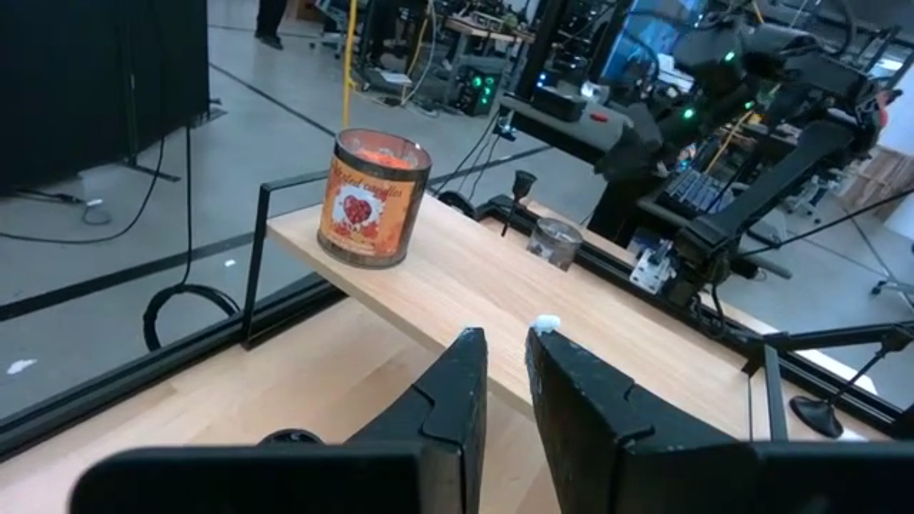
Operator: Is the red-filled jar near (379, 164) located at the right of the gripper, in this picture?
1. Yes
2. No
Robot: 2. No
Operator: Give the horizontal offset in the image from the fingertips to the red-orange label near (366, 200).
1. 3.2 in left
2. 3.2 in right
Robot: 1. 3.2 in left
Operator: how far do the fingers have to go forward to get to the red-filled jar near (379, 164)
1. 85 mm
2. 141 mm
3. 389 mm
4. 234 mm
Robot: 4. 234 mm
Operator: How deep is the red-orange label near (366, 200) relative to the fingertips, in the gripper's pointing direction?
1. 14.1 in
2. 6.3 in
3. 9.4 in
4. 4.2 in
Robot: 3. 9.4 in
